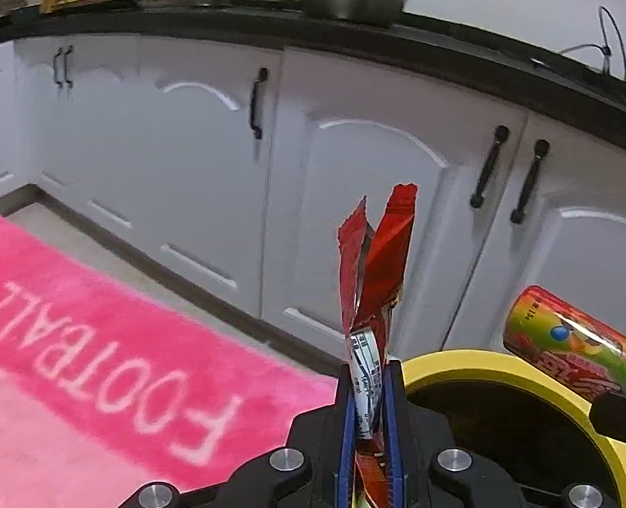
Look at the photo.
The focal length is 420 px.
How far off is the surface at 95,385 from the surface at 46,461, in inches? 2.4 in
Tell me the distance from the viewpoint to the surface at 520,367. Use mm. 346 mm
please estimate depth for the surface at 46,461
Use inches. 7.1 in
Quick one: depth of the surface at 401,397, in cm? 9.6 cm
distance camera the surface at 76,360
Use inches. 9.7 in
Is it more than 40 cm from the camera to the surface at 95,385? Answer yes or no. No
